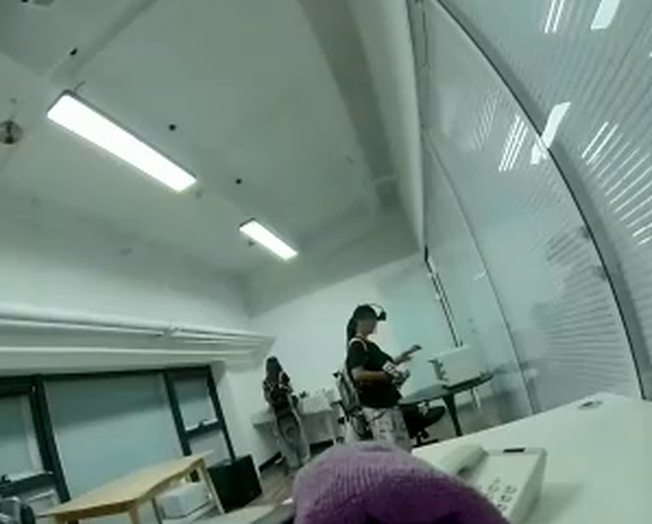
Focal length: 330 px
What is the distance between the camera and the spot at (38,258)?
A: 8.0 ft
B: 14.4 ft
A: 8.0 ft
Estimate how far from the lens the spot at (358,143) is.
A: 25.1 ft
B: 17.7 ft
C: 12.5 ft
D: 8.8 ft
C: 12.5 ft
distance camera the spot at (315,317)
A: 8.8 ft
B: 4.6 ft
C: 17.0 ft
C: 17.0 ft
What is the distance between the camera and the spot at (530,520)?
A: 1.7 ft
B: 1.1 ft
B: 1.1 ft
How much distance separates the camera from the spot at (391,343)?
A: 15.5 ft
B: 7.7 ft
A: 15.5 ft
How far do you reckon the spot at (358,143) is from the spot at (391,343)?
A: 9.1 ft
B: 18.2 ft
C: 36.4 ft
A: 9.1 ft
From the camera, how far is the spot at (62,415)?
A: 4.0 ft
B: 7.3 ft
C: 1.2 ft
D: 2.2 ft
B: 7.3 ft
